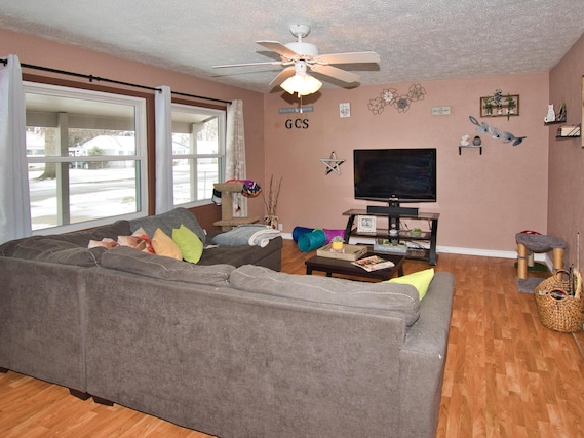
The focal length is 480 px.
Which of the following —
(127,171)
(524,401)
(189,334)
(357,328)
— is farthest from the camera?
(127,171)

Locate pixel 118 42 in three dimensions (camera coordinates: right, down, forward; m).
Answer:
(-1.53, -1.56, 4.21)

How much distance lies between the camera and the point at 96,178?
16.0 feet

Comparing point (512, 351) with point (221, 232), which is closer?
point (512, 351)

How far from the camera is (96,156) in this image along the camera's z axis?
4770 millimetres

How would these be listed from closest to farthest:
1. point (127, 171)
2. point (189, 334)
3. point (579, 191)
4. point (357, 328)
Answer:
1. point (357, 328)
2. point (189, 334)
3. point (579, 191)
4. point (127, 171)

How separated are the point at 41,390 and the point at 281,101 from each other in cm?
570

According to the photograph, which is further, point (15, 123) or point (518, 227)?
point (518, 227)

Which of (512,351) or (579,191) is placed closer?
(512,351)

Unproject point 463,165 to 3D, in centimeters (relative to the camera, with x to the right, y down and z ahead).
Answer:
(235, -73, 663)

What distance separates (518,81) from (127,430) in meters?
6.00

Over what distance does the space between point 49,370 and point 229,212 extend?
3.48 meters

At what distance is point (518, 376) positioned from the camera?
3.16m

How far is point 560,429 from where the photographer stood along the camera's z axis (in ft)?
8.41

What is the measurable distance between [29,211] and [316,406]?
293cm

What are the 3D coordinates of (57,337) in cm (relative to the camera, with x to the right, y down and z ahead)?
(-138, 70, 280)

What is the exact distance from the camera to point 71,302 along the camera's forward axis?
8.96 feet

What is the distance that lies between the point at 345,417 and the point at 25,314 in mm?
2054

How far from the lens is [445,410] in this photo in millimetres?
2757

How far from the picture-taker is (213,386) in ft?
7.70

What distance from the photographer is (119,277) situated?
2.58 metres

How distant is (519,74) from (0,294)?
6147mm

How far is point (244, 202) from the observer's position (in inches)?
274
